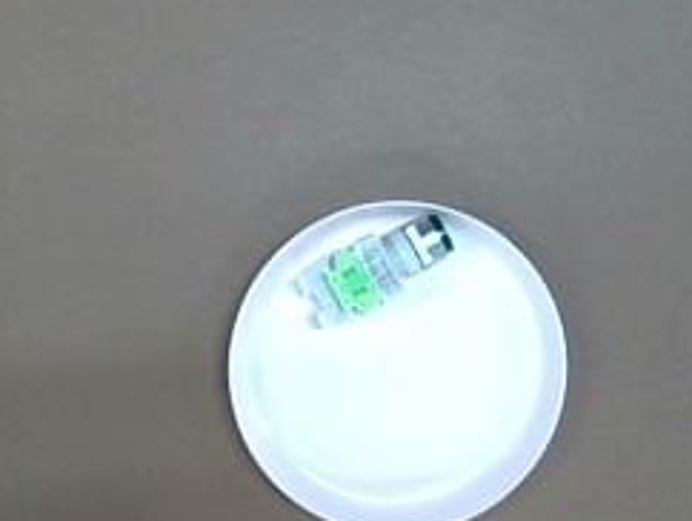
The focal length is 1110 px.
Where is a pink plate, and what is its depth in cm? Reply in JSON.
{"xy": [433, 427], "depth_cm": 62.1}
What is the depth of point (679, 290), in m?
0.613
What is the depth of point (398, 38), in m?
0.610
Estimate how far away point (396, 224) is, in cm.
60.1
